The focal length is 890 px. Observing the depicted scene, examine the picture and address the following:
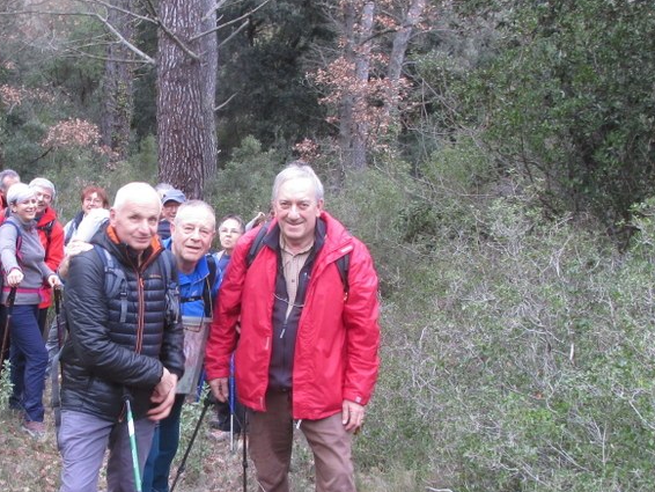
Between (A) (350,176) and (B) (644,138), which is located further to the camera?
(A) (350,176)

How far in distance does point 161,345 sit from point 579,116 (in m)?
4.55

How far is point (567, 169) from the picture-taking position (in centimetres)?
777

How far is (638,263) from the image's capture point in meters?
5.38

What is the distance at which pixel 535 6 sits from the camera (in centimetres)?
764

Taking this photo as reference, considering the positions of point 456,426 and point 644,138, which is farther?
point 644,138

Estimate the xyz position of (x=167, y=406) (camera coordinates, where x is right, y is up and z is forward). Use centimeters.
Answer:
(-76, -77, 417)

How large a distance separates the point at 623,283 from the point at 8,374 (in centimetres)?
444

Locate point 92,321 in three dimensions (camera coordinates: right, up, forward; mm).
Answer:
(-1042, -333, 3854)

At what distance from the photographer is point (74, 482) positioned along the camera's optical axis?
3.89 metres

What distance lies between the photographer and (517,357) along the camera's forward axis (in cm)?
515

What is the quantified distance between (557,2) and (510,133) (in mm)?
1158

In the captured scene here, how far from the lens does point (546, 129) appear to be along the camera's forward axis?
7.56 metres

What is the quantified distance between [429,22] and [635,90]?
1241cm

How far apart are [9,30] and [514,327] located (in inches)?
653

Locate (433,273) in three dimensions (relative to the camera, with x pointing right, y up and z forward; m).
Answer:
(0.91, -0.24, 7.82)

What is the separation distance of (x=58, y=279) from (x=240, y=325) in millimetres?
2204

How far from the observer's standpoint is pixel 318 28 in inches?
933

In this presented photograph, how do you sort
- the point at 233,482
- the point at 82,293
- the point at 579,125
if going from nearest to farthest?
the point at 82,293 < the point at 233,482 < the point at 579,125

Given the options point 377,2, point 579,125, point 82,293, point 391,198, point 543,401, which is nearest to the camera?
point 82,293

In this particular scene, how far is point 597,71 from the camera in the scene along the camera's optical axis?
24.0 feet

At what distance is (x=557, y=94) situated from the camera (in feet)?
24.7

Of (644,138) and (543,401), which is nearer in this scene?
(543,401)
